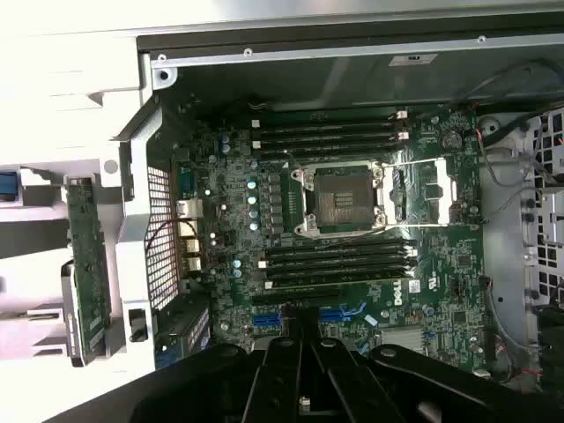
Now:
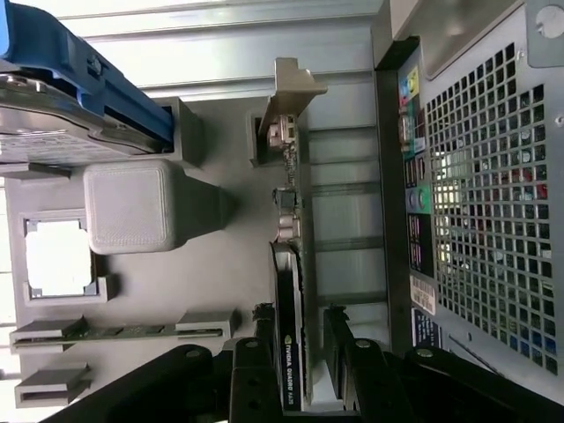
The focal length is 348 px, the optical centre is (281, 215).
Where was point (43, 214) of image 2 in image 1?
out of view
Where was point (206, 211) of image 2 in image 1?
[28, 240]
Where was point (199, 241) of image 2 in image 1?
[51, 255]
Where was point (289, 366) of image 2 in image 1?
[71, 331]
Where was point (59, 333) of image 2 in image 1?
out of view
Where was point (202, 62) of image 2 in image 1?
[54, 133]
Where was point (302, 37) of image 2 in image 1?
hidden
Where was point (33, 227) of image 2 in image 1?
out of view
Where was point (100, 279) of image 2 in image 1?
out of view
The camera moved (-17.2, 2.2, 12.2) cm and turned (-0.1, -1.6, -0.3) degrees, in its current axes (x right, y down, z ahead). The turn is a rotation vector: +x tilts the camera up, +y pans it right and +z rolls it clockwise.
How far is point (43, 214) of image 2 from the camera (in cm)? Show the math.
In image 1: out of view, so can't triangulate
Estimated depth ≈ 23.2 cm
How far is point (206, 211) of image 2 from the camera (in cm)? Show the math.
In image 1: (28, 240)
Lens distortion: small
With the camera's turn undone = (28, 240) rotated by (0.1, 1.6, 0.3) degrees = (42, 238)
Disparity in x = 42 - 206 = -164 px
Pixels from centre = 42 - 281 = -239 px
Depth = (focal length × move right - pixels from centre × move ahead) / disparity = (348 × (-17.2) - (-239) × 12.2) / (-164) = (-5985.6 - (-2915.8)) / (-164) = -3069.8 / (-164) = 18.7 cm
